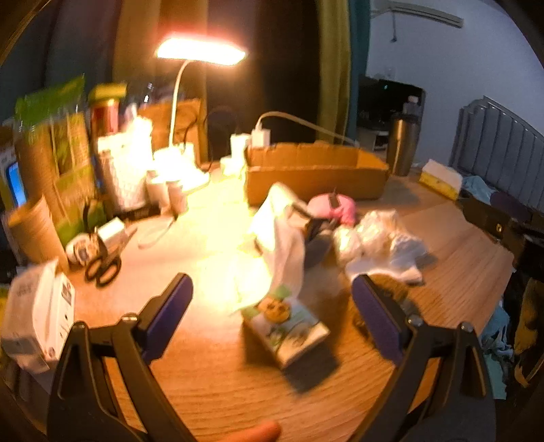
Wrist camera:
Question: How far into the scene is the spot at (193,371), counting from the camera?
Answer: 13.1 cm

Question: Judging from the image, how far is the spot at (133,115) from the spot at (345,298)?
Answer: 42.2 cm

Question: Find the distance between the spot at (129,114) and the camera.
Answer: 26.8 cm

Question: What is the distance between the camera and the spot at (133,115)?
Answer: 27.3 cm

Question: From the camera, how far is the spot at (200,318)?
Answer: 17.6 cm

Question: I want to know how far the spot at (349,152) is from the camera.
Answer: 42.7 cm

